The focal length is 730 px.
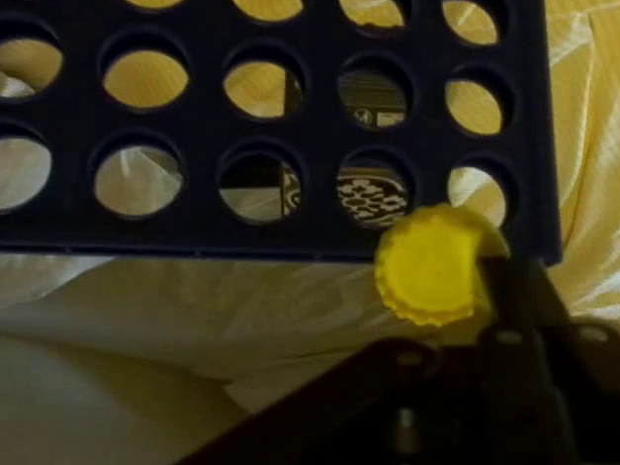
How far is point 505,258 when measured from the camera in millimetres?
160

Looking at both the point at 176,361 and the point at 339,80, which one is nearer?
the point at 339,80

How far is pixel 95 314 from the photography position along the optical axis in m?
1.304

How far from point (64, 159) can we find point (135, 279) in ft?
3.254

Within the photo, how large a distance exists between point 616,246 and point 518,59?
2.163 ft

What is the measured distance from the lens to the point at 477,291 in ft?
0.534

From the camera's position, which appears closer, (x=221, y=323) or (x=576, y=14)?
(x=576, y=14)

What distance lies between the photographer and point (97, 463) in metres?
1.510

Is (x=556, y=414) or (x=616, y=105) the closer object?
(x=556, y=414)

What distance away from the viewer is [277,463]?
3.79 inches

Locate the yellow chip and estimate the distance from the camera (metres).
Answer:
(429, 266), 0.168 metres

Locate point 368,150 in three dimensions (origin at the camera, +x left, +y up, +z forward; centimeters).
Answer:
(-1.8, 2.5, 22.4)

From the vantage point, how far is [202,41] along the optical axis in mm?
222

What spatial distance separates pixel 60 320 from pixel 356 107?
1.201 meters

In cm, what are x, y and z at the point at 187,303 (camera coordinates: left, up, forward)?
(20.1, -11.7, 123.7)

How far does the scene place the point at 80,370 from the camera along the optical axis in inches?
60.71

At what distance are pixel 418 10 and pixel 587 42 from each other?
28.8 cm

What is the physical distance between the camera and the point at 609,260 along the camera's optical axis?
86.1cm
